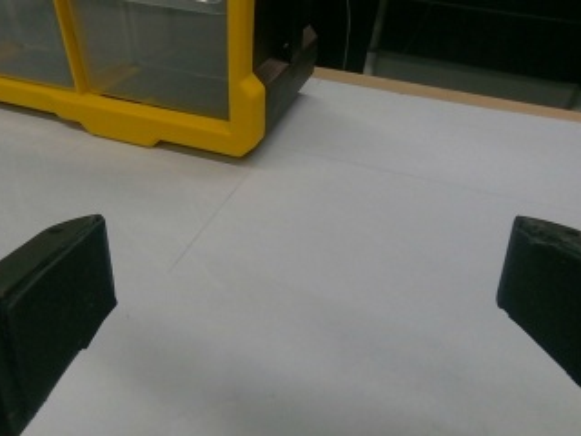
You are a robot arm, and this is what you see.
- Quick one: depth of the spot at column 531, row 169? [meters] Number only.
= 0.283
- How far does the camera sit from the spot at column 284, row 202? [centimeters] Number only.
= 23.5
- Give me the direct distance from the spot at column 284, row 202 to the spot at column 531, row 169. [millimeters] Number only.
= 181
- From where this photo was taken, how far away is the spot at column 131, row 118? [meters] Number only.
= 0.258
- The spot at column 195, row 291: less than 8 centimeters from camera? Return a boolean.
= false
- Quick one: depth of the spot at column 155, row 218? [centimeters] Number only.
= 21.6
